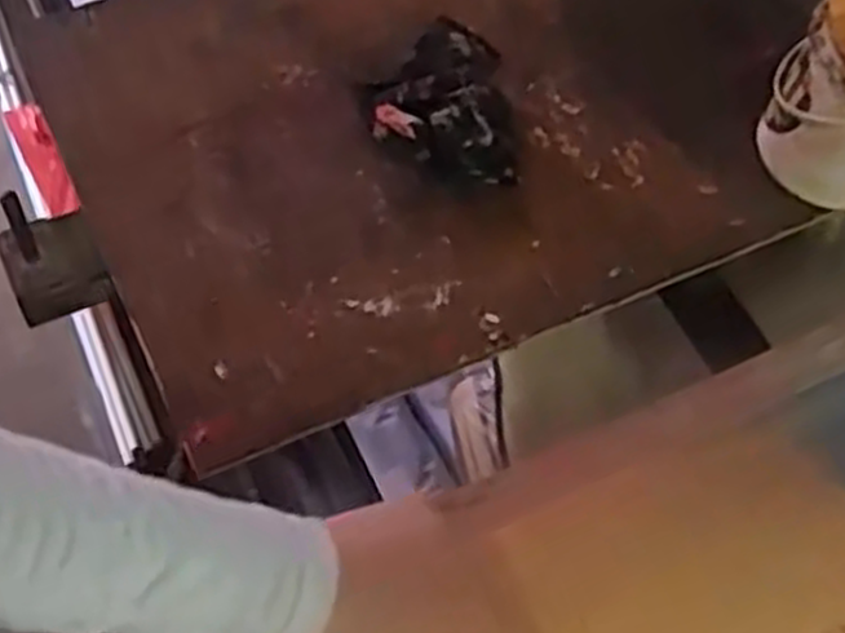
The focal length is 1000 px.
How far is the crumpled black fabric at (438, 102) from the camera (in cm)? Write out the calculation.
Edge pixels: (444, 17), (444, 179)
Physical size ≈ 12.1 cm
Size in the image = 179 - 17 = 162 px
Depth = focal length × physical size / size in the image = 1000 × 12.1 / 162 = 74.7 cm
